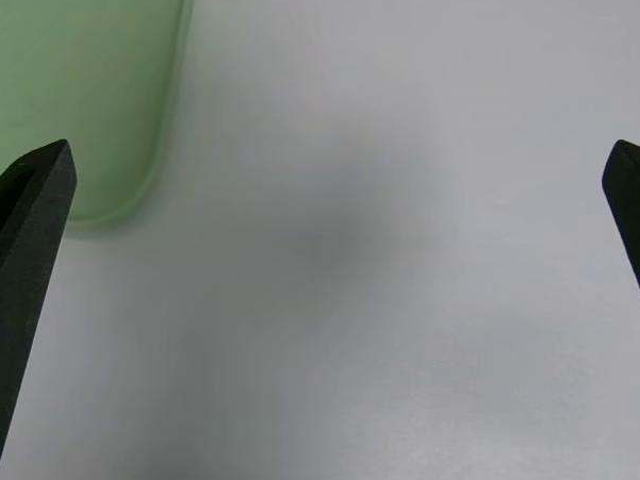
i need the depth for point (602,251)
0.277 m

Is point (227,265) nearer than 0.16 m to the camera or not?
no

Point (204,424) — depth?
0.269 m

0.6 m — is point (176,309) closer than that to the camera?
yes

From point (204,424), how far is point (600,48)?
0.220 m

